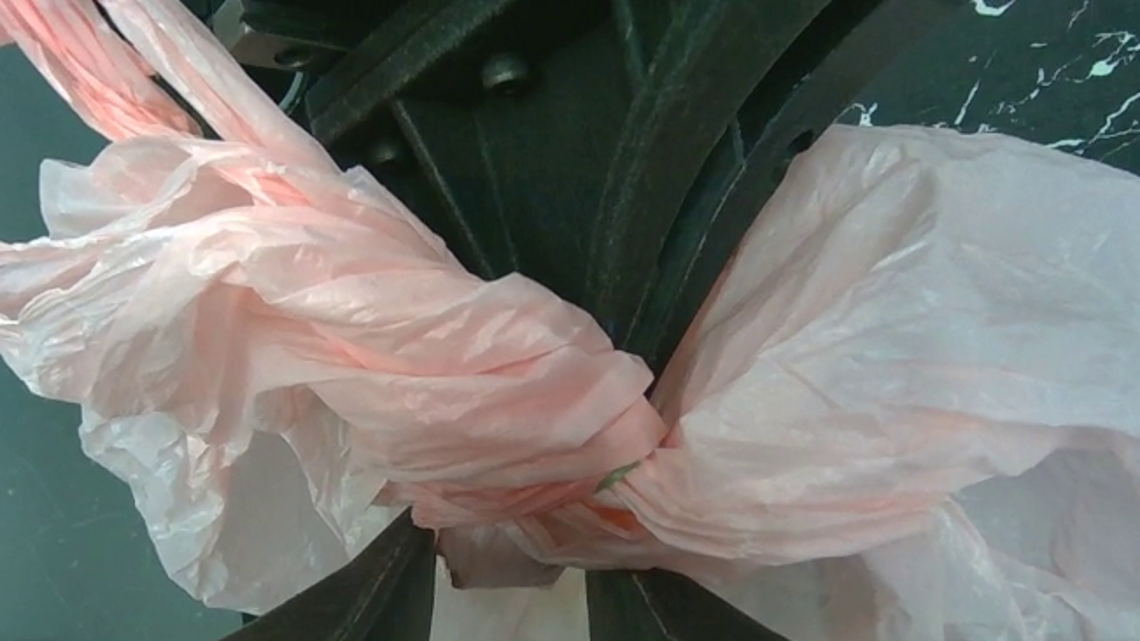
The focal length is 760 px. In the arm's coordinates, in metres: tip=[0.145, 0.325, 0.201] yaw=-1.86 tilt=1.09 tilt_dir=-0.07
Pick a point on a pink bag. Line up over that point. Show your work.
Pink bag: pixel (921, 461)
Spot straight below the gripper: (508, 518)
Error right in the image ≈ 0.072 m
Error up in the image ≈ 0.007 m
Image right, in the arm's axes = (cos(yaw), sin(yaw)) = (cos(-1.86), sin(-1.86)) = (-0.285, -0.958)
Image up, in the arm's axes = (-sin(yaw), cos(yaw)) = (0.958, -0.285)
Move = error right * image right + error up * image up = 0.072 * (-0.285, -0.958) + 0.007 * (0.958, -0.285) = (-0.014, -0.071) m
Target = tip + move = (0.145, 0.325) + (-0.014, -0.071) = (0.131, 0.254) m
Length of the move = sqrt((-0.014)^2 + (-0.071)^2) = 0.072 m
Lined up to begin with (within 0.02 m)? 0.072 >= 0.02, so no
